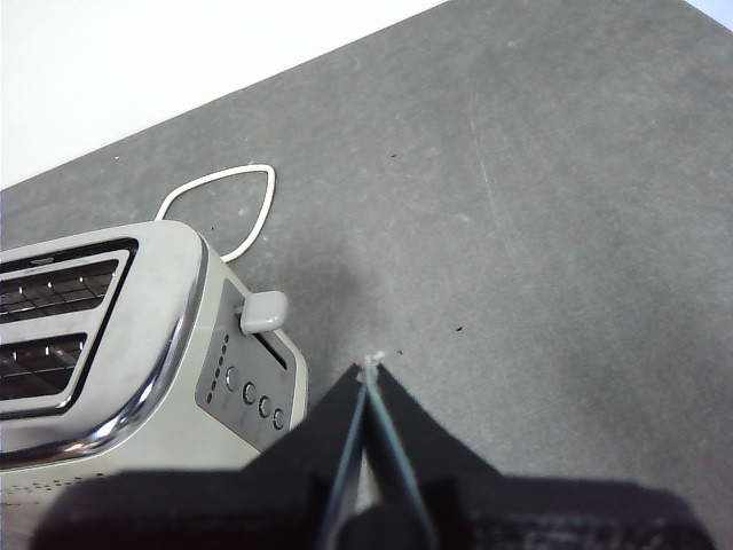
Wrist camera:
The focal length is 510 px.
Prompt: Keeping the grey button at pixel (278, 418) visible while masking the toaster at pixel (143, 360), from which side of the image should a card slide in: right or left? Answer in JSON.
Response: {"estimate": "left"}

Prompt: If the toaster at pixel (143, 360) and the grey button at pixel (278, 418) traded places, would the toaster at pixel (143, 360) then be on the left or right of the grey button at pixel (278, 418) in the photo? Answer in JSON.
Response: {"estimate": "right"}

